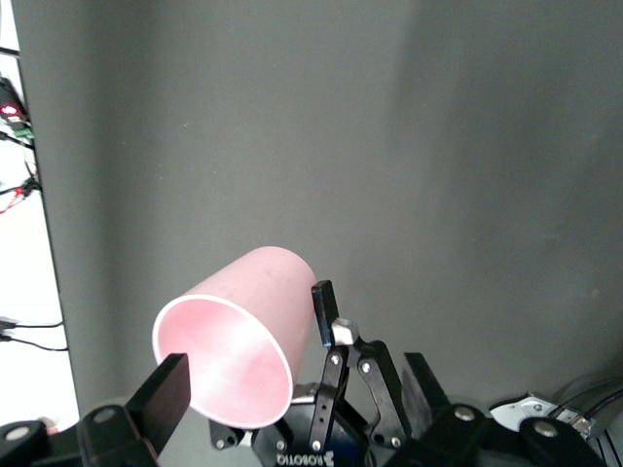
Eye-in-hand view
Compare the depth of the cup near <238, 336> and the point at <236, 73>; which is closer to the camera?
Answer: Pretty sure it's the cup near <238, 336>.
